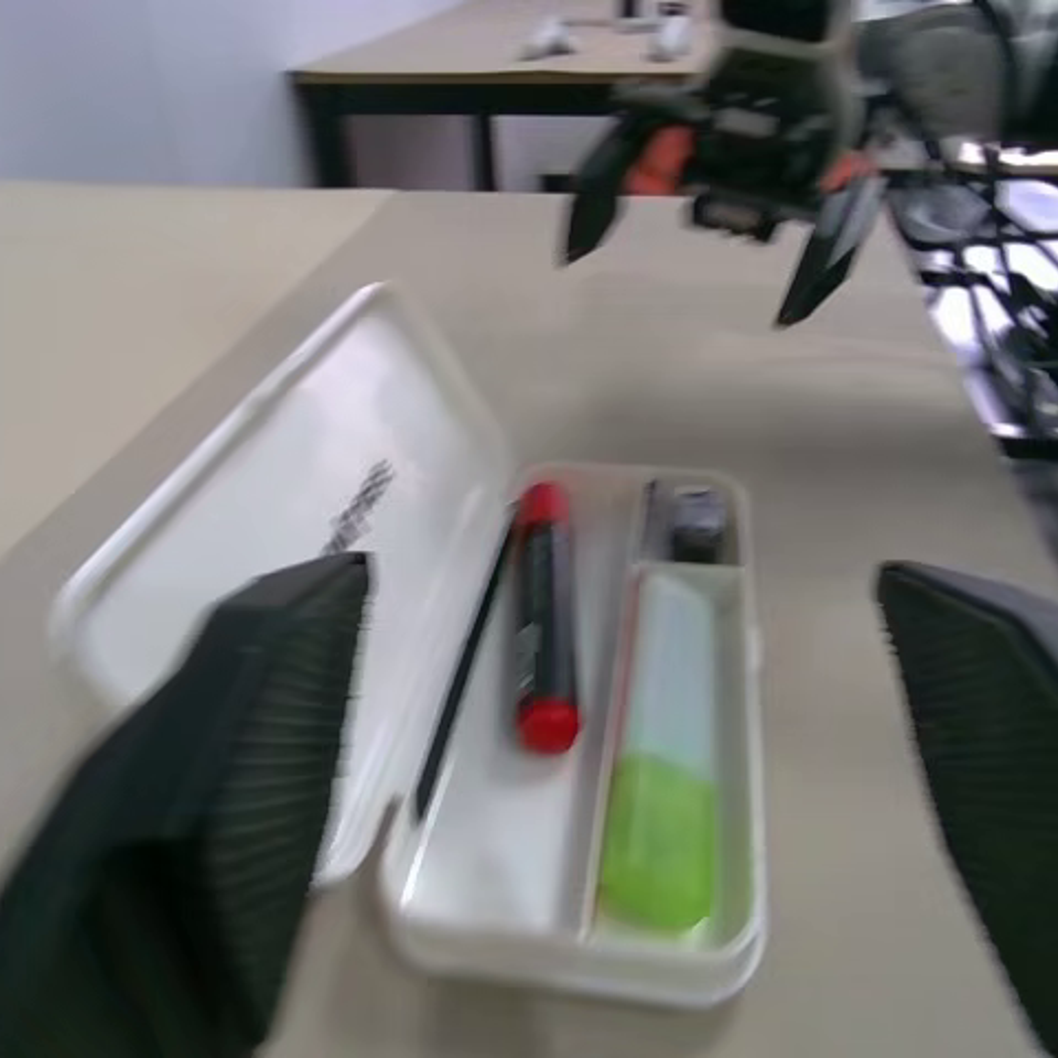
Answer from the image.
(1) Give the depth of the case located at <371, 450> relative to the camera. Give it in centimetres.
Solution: 26.3 centimetres.
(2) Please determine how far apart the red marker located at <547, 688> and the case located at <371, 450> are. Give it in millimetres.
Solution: 90 millimetres.
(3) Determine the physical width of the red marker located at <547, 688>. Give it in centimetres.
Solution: 1.7 centimetres.
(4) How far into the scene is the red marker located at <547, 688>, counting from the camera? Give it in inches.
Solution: 9.2 inches.
